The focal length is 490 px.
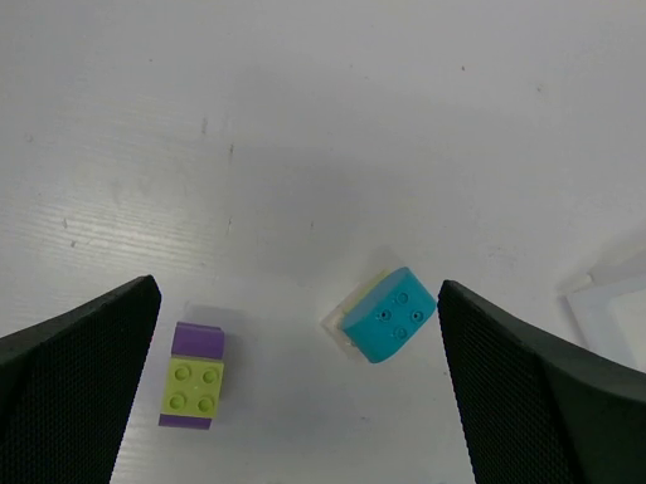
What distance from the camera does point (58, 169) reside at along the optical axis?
34.9cm

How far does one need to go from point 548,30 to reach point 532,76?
5.3 cm

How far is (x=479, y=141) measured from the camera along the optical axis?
1.443 feet

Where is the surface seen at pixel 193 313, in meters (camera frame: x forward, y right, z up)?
(0.363, -0.096, -0.053)

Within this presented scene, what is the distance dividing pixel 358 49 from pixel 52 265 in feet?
0.972

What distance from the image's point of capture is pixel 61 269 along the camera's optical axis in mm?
343

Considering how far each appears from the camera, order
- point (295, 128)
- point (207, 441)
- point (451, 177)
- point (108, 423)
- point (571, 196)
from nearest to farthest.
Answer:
point (108, 423), point (207, 441), point (295, 128), point (451, 177), point (571, 196)

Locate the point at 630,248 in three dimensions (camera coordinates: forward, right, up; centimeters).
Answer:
(47.1, 29.3, -0.6)

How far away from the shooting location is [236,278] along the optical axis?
0.374 meters

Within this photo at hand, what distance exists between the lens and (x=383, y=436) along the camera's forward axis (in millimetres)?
390

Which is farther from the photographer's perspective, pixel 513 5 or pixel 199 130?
pixel 513 5

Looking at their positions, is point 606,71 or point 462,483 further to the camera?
point 606,71

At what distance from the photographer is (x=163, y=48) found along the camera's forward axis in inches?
14.83

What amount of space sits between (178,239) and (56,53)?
6.51 inches

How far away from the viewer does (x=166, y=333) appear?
35.7cm

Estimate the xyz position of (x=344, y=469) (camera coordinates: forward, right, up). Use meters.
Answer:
(0.380, 0.016, -0.174)

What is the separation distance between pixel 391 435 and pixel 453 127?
0.870 ft

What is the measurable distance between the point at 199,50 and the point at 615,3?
42.3cm

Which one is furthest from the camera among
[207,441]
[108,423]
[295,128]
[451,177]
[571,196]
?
[571,196]

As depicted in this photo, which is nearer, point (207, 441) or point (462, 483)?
point (207, 441)

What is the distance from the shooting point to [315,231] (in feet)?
1.290

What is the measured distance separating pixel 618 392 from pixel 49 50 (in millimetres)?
409

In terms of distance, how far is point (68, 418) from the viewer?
99 mm
